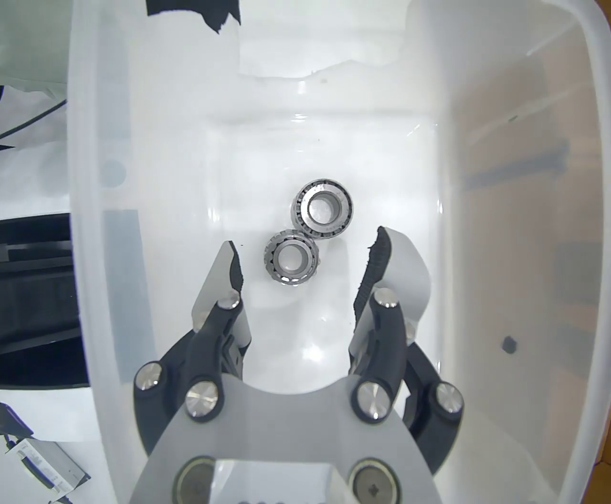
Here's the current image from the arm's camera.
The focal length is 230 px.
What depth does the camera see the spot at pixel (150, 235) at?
~5.9 in

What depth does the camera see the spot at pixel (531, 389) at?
~4.5 in

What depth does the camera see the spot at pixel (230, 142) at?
~6.1 in

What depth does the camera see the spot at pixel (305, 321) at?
~6.4 in

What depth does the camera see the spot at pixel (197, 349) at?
~2.7 in

